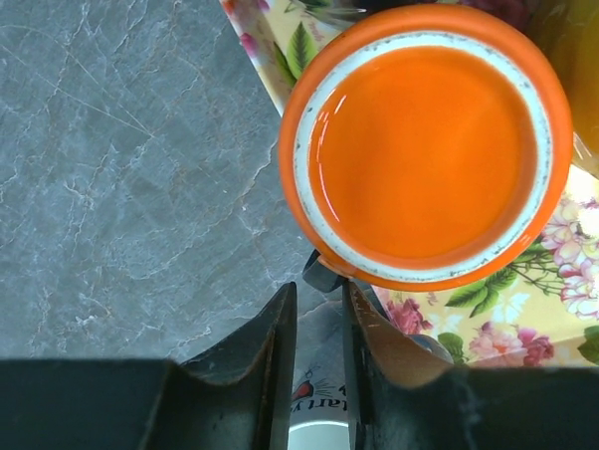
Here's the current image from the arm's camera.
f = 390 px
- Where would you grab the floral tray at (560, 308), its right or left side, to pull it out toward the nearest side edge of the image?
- right
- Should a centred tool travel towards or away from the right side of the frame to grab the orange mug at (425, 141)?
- towards
